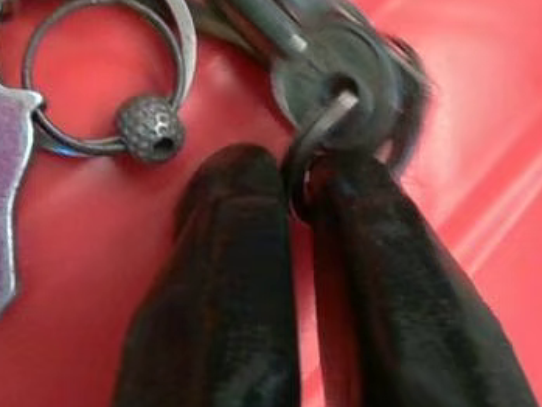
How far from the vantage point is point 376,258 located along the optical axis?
2.65 inches

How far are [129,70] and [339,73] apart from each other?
36mm

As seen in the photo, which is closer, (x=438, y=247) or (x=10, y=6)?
(x=438, y=247)

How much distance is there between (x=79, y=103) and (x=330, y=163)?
0.041 metres

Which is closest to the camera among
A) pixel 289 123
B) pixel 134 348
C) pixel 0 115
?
pixel 134 348

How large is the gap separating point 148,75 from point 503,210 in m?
0.074

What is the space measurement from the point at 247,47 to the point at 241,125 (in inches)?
0.57

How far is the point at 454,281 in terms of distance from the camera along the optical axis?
66 mm

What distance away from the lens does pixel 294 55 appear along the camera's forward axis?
0.358 ft

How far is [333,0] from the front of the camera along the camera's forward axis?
0.114 m

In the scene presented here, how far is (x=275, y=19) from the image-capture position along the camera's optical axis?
4.23 inches

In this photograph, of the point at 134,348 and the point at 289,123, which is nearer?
the point at 134,348

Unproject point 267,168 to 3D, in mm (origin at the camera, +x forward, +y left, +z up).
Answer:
(88, 1, 5)

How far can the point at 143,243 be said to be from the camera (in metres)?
0.097

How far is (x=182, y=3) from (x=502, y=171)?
0.072 m

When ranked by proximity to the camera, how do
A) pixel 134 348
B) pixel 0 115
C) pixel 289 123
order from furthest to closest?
1. pixel 289 123
2. pixel 0 115
3. pixel 134 348

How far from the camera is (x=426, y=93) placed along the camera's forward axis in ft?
0.385

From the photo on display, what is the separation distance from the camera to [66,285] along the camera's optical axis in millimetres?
93

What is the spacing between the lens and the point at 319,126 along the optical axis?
0.103 meters

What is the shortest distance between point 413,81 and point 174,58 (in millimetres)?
44

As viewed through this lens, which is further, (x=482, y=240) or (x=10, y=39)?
(x=482, y=240)

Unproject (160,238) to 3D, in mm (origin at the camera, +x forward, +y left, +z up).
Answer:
(98, 17, -5)

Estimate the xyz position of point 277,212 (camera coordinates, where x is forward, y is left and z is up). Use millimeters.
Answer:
(76, -1, -1)
